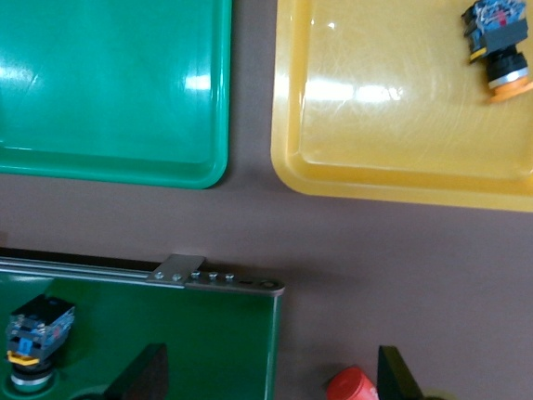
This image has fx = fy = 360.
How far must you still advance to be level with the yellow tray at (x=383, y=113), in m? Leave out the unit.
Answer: 0.173
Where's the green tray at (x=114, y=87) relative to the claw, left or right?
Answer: left
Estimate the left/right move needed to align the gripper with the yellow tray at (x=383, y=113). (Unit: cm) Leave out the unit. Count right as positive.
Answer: 8.7
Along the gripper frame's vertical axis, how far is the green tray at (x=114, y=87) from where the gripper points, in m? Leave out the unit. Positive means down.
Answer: -0.164
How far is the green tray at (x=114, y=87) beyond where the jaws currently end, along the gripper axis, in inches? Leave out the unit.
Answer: 7.1
